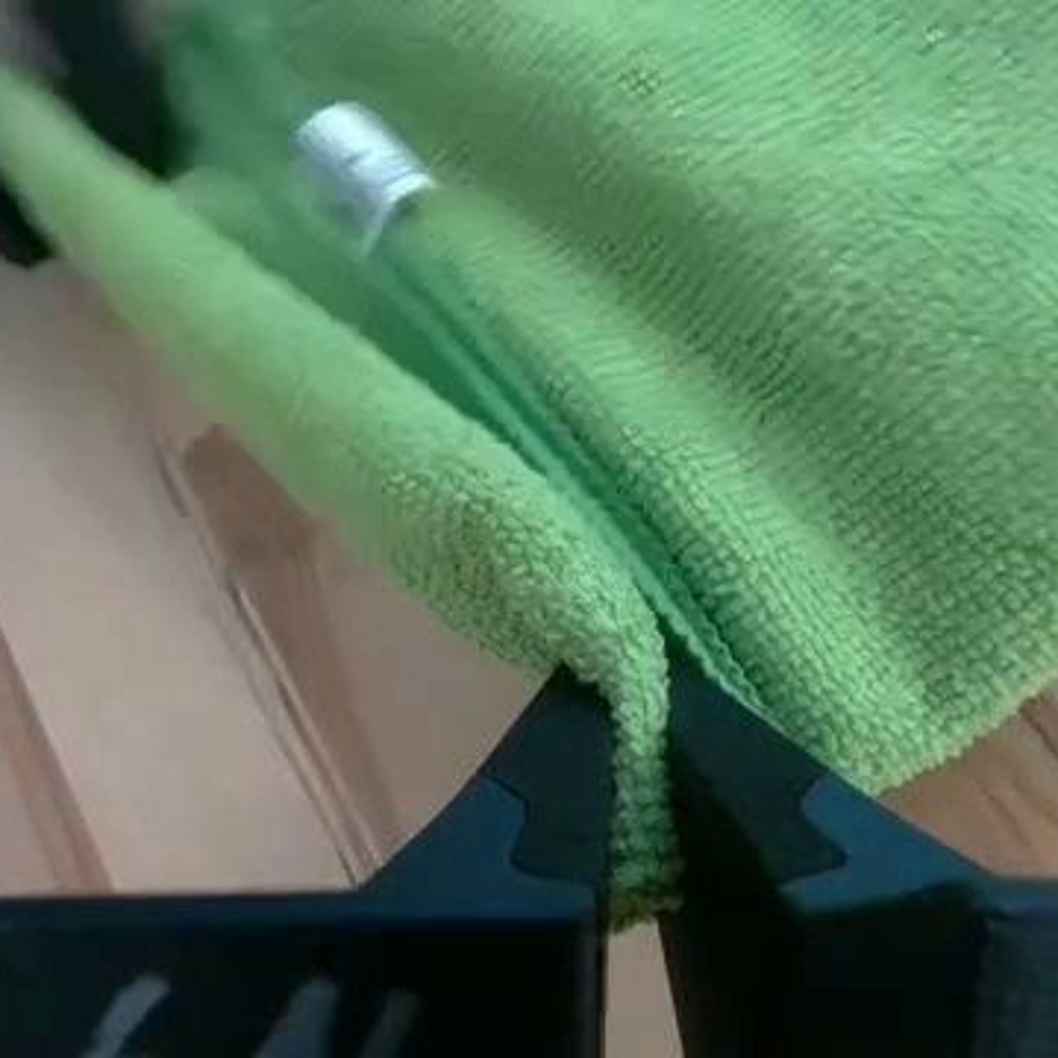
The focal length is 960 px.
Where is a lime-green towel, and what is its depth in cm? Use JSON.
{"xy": [956, 283], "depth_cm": 10.7}
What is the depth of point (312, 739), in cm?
14.8
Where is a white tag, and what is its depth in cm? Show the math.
Position in the image: (362, 163)
Endpoints: (327, 192), (399, 142)
Size in pixels = sqrt((399 - 327)^2 + (192 - 142)^2) = 88 px
Real size ≈ 1.3 cm
Distance from the camera = focal length * real size / size in pixels = 960 * 1.3 / 88 = 14.2 cm
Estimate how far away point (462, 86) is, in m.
0.13
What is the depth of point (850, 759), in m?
0.10
